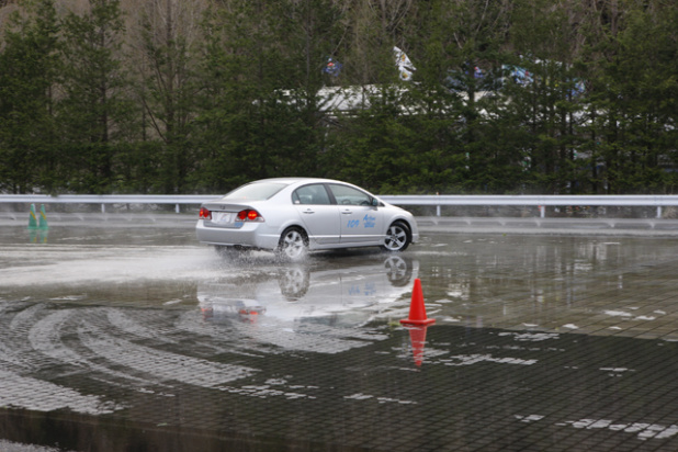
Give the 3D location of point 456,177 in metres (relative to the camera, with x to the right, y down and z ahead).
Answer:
(4.30, -1.78, 33.06)

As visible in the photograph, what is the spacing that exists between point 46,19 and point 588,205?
28.8m

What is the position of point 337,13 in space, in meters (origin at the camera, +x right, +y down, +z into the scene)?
(-0.07, -8.79, 37.53)

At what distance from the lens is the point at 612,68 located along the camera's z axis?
31672mm

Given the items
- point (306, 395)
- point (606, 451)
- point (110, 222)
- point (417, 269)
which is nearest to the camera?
point (606, 451)

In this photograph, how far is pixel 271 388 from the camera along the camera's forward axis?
6617 mm

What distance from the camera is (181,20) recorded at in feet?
147

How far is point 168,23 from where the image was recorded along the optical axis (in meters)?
41.1

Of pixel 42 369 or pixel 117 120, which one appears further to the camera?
pixel 117 120

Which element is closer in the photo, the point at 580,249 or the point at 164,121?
the point at 580,249

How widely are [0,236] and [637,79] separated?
70.4 feet

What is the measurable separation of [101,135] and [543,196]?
68.6 feet

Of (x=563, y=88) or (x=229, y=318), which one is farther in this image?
(x=563, y=88)

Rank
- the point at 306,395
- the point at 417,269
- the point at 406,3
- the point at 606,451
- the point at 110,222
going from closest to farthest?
the point at 606,451
the point at 306,395
the point at 417,269
the point at 110,222
the point at 406,3

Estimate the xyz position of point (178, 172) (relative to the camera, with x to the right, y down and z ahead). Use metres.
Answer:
(-6.81, -2.26, 38.44)

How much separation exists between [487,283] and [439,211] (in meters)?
17.8

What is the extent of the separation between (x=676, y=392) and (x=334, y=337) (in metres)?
3.32

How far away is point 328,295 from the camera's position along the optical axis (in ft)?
38.3

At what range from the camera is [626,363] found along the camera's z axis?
7.43m

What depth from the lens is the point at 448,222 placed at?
2841 centimetres

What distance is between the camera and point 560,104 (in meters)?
31.2

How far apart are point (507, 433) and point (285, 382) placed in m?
1.97

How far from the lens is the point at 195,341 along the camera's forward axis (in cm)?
848
